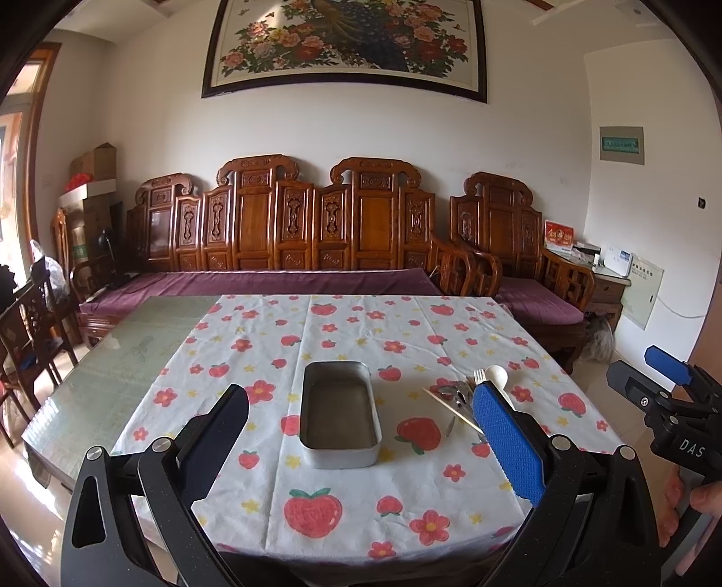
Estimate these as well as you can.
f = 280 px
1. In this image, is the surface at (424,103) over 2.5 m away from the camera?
no
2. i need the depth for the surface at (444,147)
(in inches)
around 56.1 in
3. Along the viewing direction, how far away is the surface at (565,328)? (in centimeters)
around 111.4 cm
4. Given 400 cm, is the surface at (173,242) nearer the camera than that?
yes
